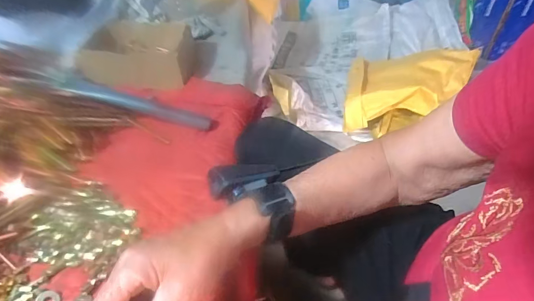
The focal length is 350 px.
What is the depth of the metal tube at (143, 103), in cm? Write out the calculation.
Opposite edges: (63, 81), (212, 127)
Real span: about 25.2 cm
Span in pixels = sqrt((212 - 63)^2 + (127 - 81)^2) = 156 px
Distance from the camera = focal length * real span / span in pixels = 350 * 25.2 / 156 = 56.5 cm
